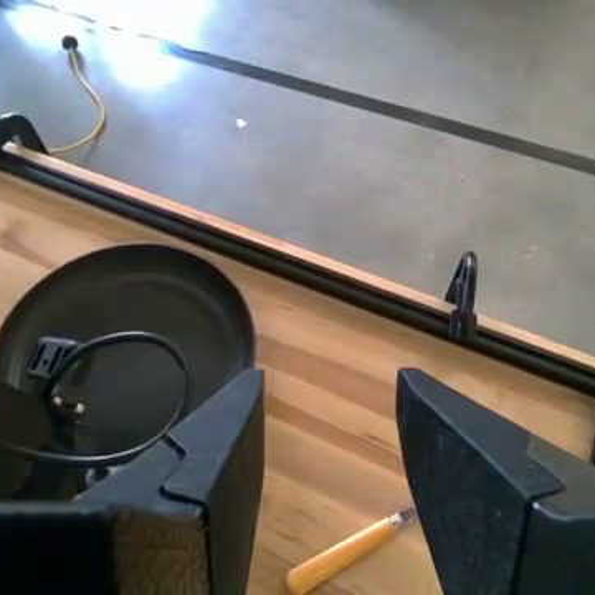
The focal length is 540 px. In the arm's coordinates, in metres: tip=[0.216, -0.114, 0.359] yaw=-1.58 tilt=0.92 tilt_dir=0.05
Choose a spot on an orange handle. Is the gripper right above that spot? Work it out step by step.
Orange handle: at (321, 567)
Where the gripper would land: (334, 572)
Error right in the image ≈ -0.011 m
Error up in the image ≈ 0.004 m
Image right, in the arm's axes = (cos(yaw), sin(yaw)) = (cos(-1.58), sin(-1.58)) = (-0.009, -1.000)
Image up, in the arm's axes = (-sin(yaw), cos(yaw)) = (1.000, -0.009)
Move = error right · image right + error up · image up = -0.011 · (-0.009, -1.000) + 0.004 · (1.000, -0.009) = (0.004, 0.011) m
New position = tip + move = (0.216, -0.114) + (0.004, 0.011) = (0.220, -0.103) m
Length of the move = √(0.004² + 0.011²) = 0.012 m
Lined up (within 0.02 m)? 0.012 < 0.02, so yes
